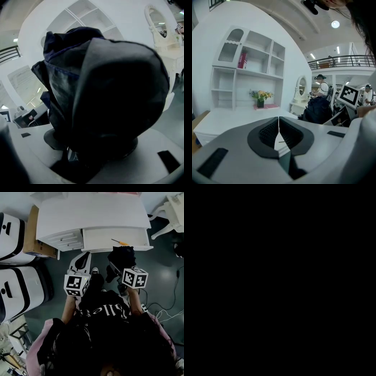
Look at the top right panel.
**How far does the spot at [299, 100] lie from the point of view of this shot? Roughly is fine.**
58 in

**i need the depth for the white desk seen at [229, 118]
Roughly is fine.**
13 in

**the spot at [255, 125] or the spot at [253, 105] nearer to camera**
the spot at [255, 125]

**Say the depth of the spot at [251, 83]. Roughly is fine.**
30 in

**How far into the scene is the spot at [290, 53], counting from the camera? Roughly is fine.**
52 in

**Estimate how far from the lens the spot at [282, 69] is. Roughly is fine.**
36 in

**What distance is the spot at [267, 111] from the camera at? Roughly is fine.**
27 in

